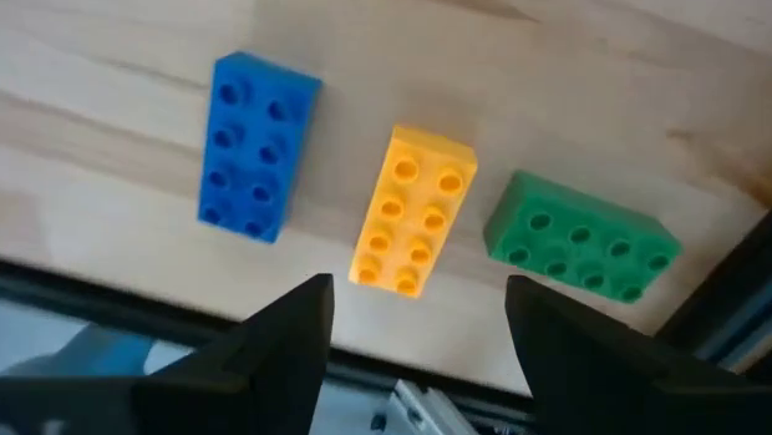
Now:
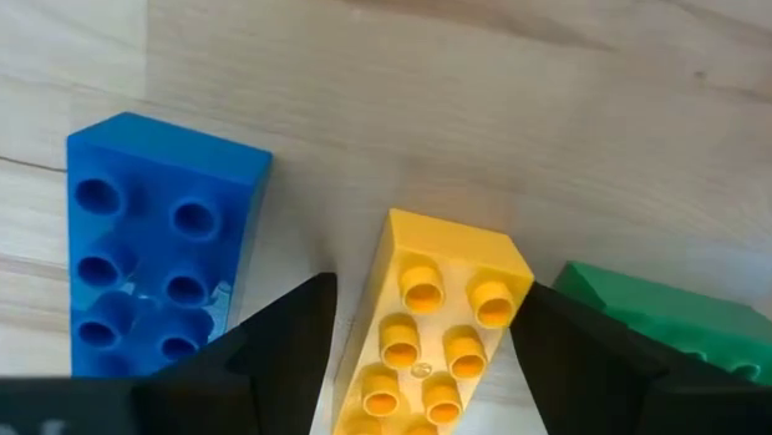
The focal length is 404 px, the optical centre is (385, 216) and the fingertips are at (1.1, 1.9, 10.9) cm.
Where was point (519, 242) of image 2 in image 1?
[479, 152]
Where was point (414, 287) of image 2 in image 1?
[399, 163]
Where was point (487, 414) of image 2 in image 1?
[445, 283]
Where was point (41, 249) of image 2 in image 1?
[186, 137]
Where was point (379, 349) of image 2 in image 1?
[376, 208]
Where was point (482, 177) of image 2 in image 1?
[456, 105]
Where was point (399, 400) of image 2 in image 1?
[389, 243]
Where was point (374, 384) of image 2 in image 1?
[374, 230]
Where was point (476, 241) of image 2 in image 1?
[448, 145]
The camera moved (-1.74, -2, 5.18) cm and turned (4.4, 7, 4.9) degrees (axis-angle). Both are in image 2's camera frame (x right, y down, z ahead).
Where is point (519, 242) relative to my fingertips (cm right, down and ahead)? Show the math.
Match in image 1: (479, 152)
Lens distortion: small
Without the rotation = (479, 152) rotated by (-4.4, -7, -4.9) degrees = (423, 179)
Shift in x = 423 − 519 = -96 px
Pixels from centre = 423 − 385 = 38 px
Depth = (focal length × move right − pixels from centre × move ahead) ÷ shift = (404 × (-1.74) − 38 × 5.18) ÷ (-96) = (-702.96 − 196.84) ÷ (-96) = -899.8 ÷ (-96) = 9.4 cm
Right of the camera = (x − centre x) × depth ÷ focal length = (519 − 385) × 9.4 ÷ 404 = 3.1 cm
Down from the camera = (y − centre y) × depth ÷ focal length = (242 − 216) × 9.4 ÷ 404 = 0.6 cm
Offset = (right, down, depth) − fingertips = (3.1, 0.6, 9.4) − (1.1, 1.9, 10.9) = (2.0, -1.3, -1.5) cm
Between the fingers? maybe
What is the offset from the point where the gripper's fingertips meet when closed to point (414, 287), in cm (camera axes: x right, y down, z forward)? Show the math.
Match in image 1: (399, 163)
Lens distortion: small
Without the rotation = (399, 163) rotated by (-4.4, -7, -4.9) degrees = (346, 195)
Shift in y = 195 − 287 = -92 px
Pixels from centre = 195 − 216 = -21 px
Depth = (focal length × move down − pixels from centre × move ahead) ÷ shift = (404 × (-2) − (-21) × 5.18) ÷ (-92) = (-808 − (-108.78)) ÷ (-92) = -699.22 ÷ (-92) = 7.6 cm
Right of the camera = (x − centre x) × depth ÷ focal length = (414 − 385) × 7.6 ÷ 404 = 0.5 cm
Down from the camera = (y − centre y) × depth ÷ focal length = (287 − 216) × 7.6 ÷ 404 = 1.3 cm
Offset = (right, down, depth) − fingertips = (0.5, 1.3, 7.6) − (1.1, 1.9, 10.9) = (-0.6, -0.6, -3.3) cm
Between the fingers? maybe
